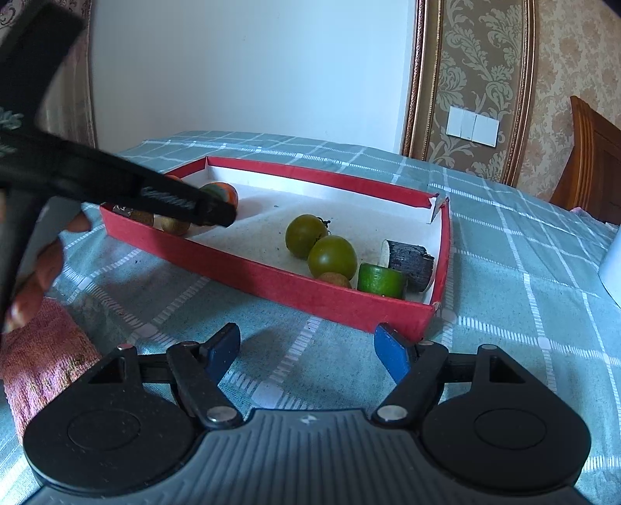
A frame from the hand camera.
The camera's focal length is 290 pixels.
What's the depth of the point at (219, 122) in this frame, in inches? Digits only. 35.2
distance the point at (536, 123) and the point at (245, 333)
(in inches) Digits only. 42.8
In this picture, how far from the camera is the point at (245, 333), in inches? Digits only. 6.8
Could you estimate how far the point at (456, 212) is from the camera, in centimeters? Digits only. 35.5
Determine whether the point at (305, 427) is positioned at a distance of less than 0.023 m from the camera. nope
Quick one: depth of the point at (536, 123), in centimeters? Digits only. 67.7
